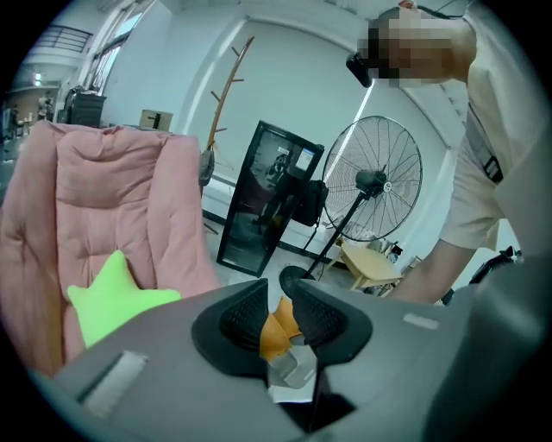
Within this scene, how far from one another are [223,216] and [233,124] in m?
1.016

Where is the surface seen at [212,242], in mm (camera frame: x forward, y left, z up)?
(1142, 617, -233)

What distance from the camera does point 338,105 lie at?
1.056 m

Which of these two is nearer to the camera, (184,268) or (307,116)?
(184,268)

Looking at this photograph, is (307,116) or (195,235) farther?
(307,116)

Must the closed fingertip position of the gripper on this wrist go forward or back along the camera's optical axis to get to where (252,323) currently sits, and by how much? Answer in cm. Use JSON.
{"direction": "back", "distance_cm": 2.5}

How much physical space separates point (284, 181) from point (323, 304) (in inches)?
26.99

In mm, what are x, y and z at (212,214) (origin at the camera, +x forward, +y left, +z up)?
(1419, 760, 35)

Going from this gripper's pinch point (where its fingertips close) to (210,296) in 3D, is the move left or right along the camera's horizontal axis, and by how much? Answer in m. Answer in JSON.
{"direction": "left", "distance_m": 0.052}

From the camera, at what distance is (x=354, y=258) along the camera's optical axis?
1.052 m

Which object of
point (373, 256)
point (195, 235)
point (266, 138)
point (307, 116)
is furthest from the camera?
point (373, 256)

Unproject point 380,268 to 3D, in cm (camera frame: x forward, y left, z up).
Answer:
(108.9, -106.4, -52.4)

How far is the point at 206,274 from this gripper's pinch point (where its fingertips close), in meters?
0.251

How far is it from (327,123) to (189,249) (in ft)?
5.149

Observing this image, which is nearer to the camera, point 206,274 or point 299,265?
point 206,274

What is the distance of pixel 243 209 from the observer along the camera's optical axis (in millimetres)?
777

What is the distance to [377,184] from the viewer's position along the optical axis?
0.666m

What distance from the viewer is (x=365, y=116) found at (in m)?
1.077

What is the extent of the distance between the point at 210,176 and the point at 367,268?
148.4 cm

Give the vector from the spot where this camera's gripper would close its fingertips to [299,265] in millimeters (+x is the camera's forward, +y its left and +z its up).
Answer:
(1273, -234, -480)

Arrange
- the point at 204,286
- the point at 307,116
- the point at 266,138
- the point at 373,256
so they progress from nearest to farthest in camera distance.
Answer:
the point at 204,286, the point at 266,138, the point at 307,116, the point at 373,256

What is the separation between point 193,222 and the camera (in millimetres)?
304

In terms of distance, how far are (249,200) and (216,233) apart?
0.743 m

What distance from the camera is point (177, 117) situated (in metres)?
0.945

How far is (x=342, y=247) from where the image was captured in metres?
1.168

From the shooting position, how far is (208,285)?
0.257 meters

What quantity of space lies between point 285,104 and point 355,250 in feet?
5.489
